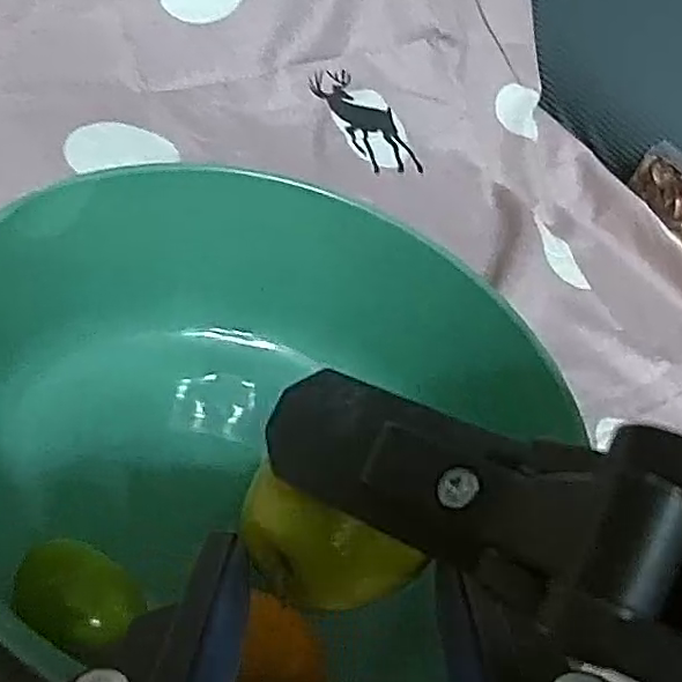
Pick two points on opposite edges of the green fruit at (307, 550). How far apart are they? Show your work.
True span ≈ 2.7 cm
Edge pixels: (242, 512), (385, 596)
Apparent span = √((385 - 242)² + (596 - 512)²) = 166 px
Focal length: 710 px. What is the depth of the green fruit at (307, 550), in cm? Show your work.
Distance = focal length · true span / apparent span = 710 · 2.7 / 166 = 11.5 cm
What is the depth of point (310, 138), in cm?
46.3
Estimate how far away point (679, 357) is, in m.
0.475
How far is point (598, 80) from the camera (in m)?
0.596
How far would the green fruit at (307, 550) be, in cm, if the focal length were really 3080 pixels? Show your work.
Distance = focal length · true span / apparent span = 3080 · 2.7 / 166 = 50.1 cm
